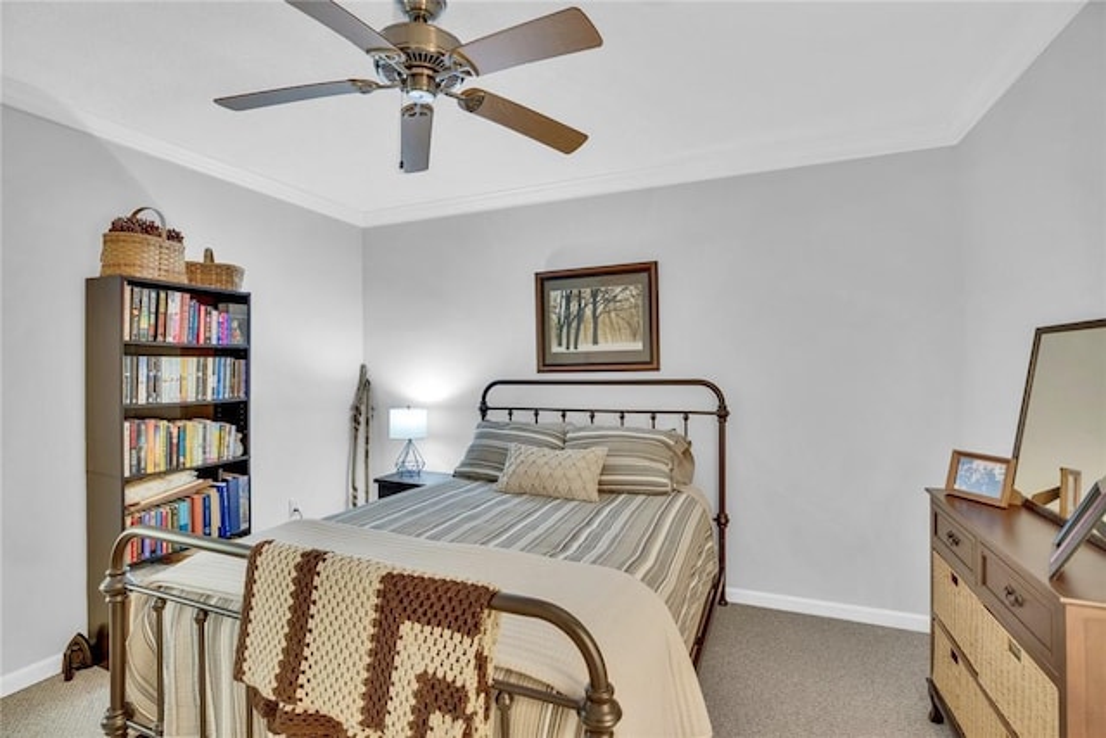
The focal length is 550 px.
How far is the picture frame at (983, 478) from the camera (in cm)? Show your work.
Opposite edges: (947, 472), (1013, 484)
Physical size ≈ 23.6 cm
Size in pixels = sqrt((1013 - 947)^2 + (484 - 472)^2) = 67 px
Depth = focal length * physical size / size in pixels = 550 * 23.6 / 67 = 193.7 cm
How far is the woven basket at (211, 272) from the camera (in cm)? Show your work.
Opposite edges: (185, 263), (244, 274)
Physical size ≈ 32.4 cm
Size in pixels = sqrt((244 - 185)^2 + (274 - 263)^2) = 60 px
Depth = focal length * physical size / size in pixels = 550 * 32.4 / 60 = 297.0 cm
